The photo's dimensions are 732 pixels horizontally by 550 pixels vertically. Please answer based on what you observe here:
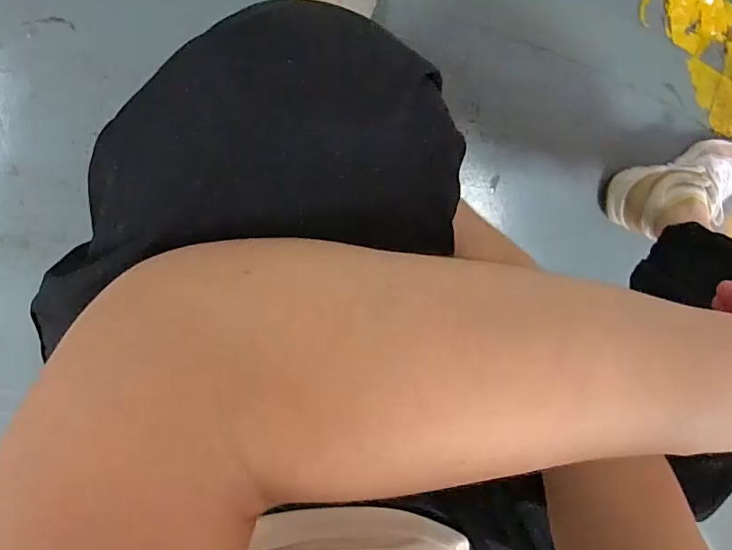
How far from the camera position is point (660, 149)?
0.673m

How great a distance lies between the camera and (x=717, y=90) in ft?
2.095

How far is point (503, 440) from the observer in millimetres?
130

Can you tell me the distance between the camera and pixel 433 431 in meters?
0.125

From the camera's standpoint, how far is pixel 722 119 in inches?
26.19

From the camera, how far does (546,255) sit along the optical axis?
0.690m

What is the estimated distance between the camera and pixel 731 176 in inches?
25.51

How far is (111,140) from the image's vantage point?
0.194 meters

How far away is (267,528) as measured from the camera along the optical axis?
31.5cm

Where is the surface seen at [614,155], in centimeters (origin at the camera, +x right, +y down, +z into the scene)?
(33.1, -15.3, 66.7)

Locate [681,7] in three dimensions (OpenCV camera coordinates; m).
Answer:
(0.421, -0.334, 0.569)

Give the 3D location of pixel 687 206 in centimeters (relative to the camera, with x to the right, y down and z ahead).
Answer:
(39.4, -7.9, 58.6)
